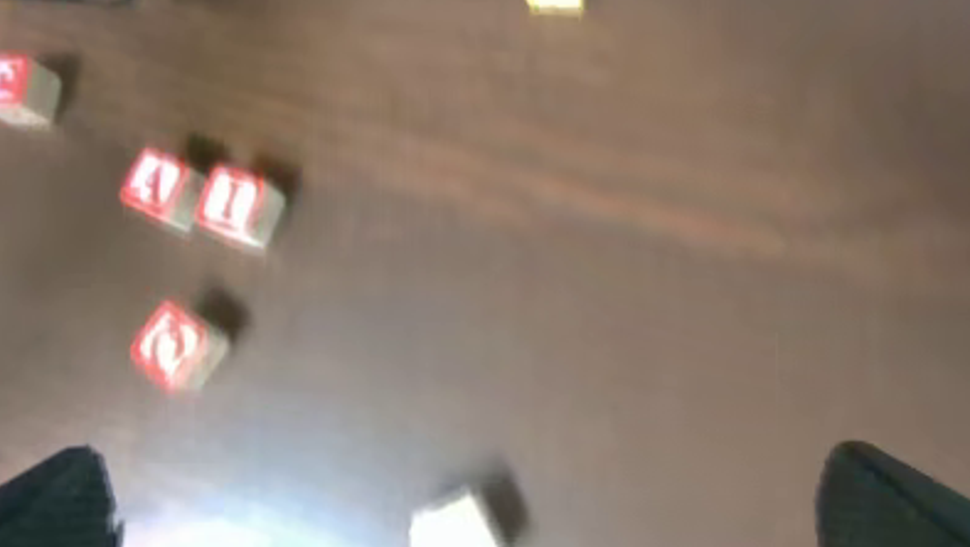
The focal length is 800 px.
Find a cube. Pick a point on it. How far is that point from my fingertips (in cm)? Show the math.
Where the fingertips would meet: pixel (451, 506), depth ≈ 9.5 cm
Cube: pixel (20, 85), depth ≈ 44.5 cm
Ahead = object depth − fingertip depth = 44.5 − 9.5 = 35.0 cm
Right of the fingertips ≈ -24.2 cm
Down from the fingertips ≈ -10.6 cm
Total distance = √(ahead² + right² + down²) = √(35.0² + (-24.2)² + (-10.6)²) = 43.9 cm
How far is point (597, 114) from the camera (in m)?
0.415
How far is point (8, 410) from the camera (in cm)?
42.7
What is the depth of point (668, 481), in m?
0.362
